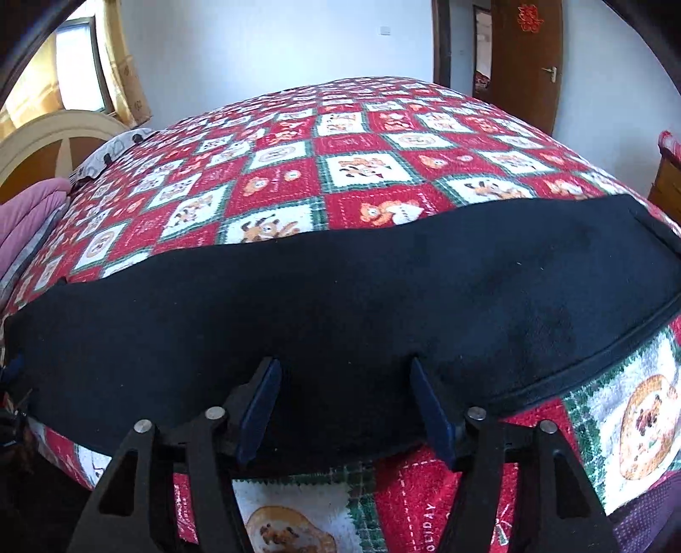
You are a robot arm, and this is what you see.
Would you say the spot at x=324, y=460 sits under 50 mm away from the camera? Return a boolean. False
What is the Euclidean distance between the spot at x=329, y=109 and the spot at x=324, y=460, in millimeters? I'd say 602 mm.
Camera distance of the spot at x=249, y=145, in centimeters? 37.2 cm from the camera.
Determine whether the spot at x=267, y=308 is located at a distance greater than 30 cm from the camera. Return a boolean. False
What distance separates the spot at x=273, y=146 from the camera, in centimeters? 33.9 cm or so.
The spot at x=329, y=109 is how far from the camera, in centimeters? Roughly 47.8 cm.
